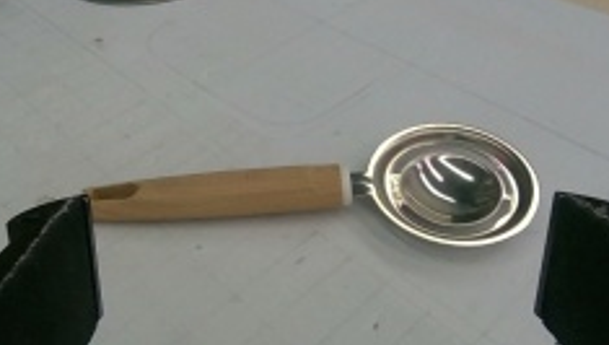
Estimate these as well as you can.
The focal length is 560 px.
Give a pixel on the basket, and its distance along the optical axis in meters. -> I'd need a view that shows the basket, and this one doesn't.
